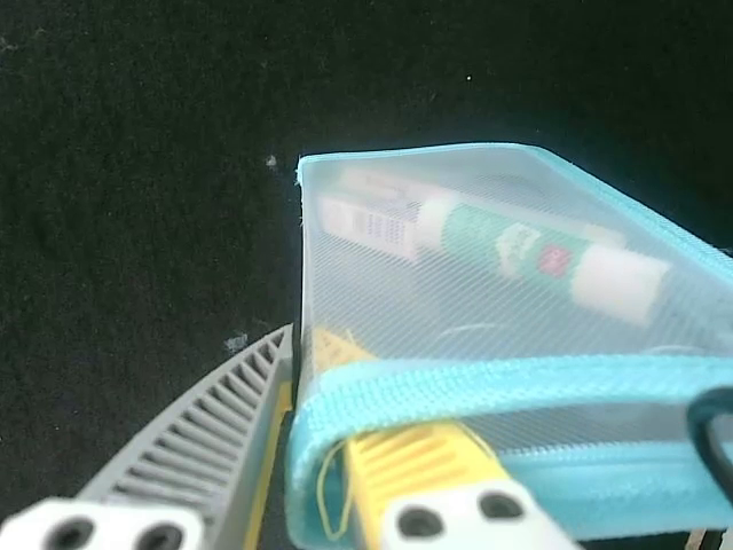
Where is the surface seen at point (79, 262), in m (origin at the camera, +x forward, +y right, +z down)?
(0.298, -0.156, -0.003)

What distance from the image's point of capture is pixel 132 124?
0.978 feet

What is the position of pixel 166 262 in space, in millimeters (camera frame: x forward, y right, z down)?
(295, -105, -3)

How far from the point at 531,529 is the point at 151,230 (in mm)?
272

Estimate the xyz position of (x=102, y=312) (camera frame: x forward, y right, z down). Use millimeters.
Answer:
(296, -142, 25)

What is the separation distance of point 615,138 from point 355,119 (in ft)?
0.467

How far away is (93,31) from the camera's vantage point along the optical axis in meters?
0.301

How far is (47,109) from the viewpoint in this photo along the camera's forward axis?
301 millimetres

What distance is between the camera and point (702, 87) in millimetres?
284

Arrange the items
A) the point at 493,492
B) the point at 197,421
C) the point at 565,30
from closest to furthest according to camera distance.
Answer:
the point at 493,492, the point at 197,421, the point at 565,30

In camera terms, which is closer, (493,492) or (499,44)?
(493,492)

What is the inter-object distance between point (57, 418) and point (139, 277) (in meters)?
0.092

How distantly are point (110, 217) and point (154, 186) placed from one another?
1.20 inches

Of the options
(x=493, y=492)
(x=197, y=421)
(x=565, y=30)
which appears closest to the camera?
(x=493, y=492)

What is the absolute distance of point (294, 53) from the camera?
29.5cm

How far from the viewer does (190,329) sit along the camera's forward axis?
294mm

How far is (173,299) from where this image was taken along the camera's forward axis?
0.966 ft

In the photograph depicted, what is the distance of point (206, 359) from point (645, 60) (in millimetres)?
292

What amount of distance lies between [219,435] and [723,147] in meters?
0.307

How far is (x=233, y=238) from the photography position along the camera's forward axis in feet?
0.963

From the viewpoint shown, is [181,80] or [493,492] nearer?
[493,492]

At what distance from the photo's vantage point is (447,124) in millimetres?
289

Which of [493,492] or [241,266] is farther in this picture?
[241,266]
